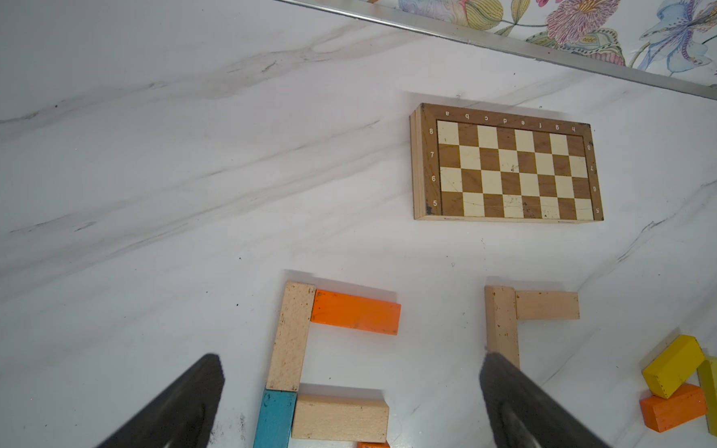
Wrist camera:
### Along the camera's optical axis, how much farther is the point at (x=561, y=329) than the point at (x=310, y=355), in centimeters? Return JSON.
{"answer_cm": 7.2}

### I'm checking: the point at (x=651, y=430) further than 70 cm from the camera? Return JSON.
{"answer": false}

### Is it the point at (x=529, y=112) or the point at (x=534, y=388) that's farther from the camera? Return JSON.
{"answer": "point at (x=529, y=112)"}

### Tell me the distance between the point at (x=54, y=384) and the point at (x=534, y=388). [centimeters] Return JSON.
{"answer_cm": 33.9}

